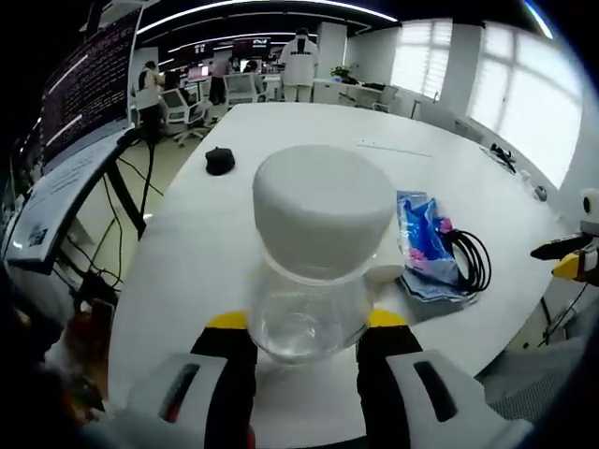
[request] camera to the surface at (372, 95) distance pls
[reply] The depth is 289.4 cm.
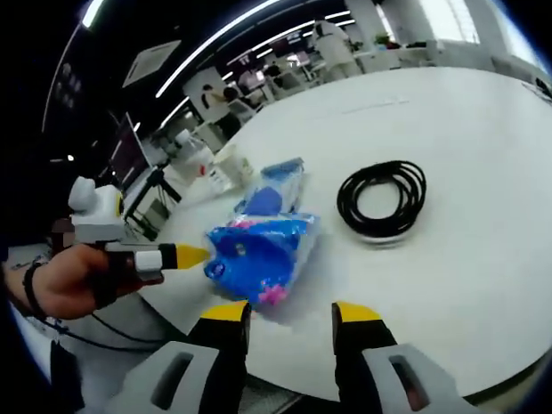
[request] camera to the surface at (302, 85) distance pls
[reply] The depth is 233.1 cm.
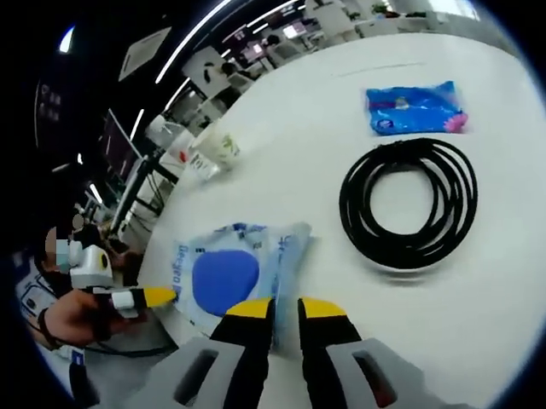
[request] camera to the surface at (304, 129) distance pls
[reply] The depth is 25.6 cm.
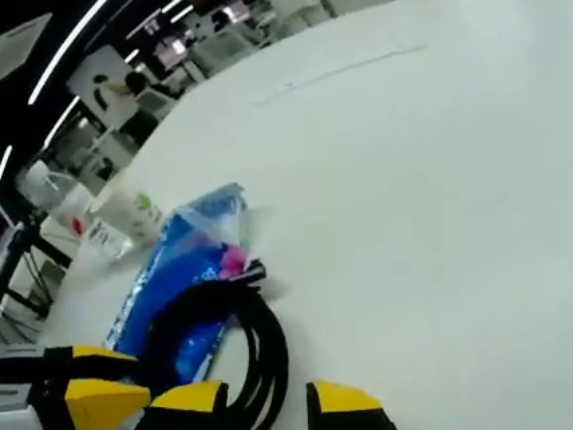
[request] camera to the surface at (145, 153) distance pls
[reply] The depth is 69.4 cm.
